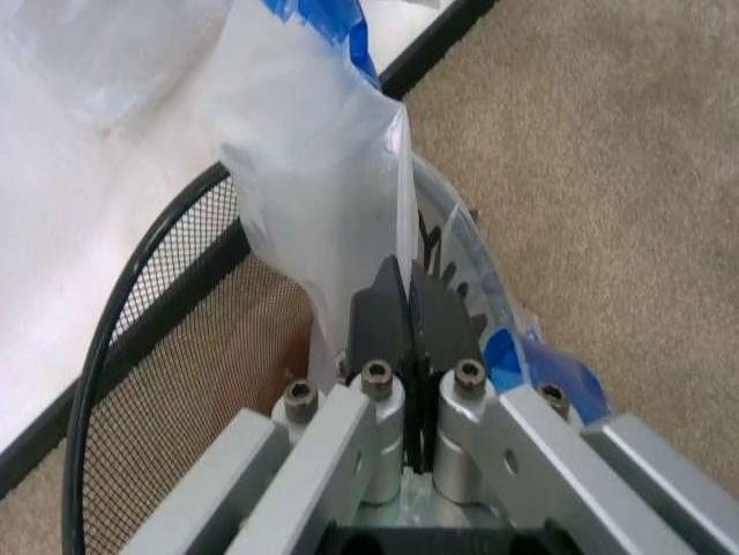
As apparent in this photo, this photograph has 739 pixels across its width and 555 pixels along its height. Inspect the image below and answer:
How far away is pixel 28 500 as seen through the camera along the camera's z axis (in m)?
0.495

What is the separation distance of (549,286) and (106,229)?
1.556ft

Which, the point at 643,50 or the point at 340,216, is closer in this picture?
the point at 340,216

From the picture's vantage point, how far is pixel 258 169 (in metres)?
0.174

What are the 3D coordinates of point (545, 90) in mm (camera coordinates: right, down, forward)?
(234, -185, 491)

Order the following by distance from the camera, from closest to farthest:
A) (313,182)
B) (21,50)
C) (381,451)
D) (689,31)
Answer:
(381,451), (313,182), (21,50), (689,31)

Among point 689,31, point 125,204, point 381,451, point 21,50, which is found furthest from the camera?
point 689,31

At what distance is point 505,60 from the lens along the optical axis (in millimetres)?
513

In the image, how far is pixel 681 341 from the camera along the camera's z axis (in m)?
0.387

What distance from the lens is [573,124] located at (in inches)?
18.56

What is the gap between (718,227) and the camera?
16.06 inches

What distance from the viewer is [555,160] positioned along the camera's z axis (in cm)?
46.5

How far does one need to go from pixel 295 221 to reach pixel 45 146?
0.266 m

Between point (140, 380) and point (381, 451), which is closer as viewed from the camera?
point (381, 451)

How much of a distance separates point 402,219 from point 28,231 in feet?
1.184

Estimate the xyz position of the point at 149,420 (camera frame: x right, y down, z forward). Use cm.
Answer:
(-28.5, 13.8, 48.8)

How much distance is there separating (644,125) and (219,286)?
22.13 inches

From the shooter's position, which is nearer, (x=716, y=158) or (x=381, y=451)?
(x=381, y=451)

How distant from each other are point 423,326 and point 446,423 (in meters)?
0.024

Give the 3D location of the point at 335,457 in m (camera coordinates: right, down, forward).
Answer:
(-0.006, 0.024, 0.069)

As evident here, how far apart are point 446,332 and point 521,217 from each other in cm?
39.2

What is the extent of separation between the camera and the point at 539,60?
503 millimetres

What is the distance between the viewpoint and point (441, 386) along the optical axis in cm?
9.2
